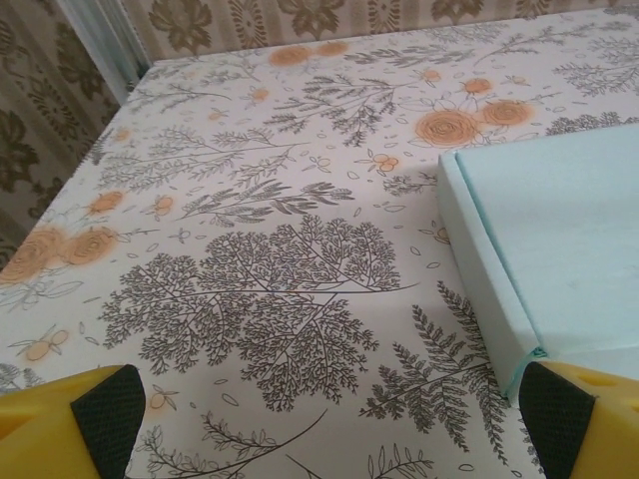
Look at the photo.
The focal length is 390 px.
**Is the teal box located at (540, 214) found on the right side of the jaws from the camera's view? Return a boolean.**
true

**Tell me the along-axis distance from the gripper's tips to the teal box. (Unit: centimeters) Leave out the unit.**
7.1

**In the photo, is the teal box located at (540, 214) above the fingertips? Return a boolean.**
true

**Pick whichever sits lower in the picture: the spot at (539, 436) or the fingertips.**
the spot at (539, 436)

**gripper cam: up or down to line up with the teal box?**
up

